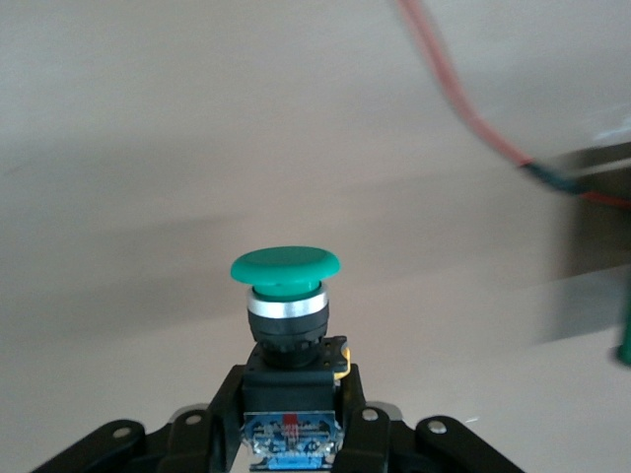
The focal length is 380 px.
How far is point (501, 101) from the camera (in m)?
0.274
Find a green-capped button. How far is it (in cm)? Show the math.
Position in the image: (283, 273)
Edges: (231, 273), (335, 273)
Span in pixels = 335 - 231 = 104 px
True span ~ 3.6 cm
Distance from the camera = focal length * true span / span in pixels = 380 * 3.6 / 104 = 13.2 cm
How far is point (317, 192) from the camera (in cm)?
27.8
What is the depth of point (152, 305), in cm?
28.9
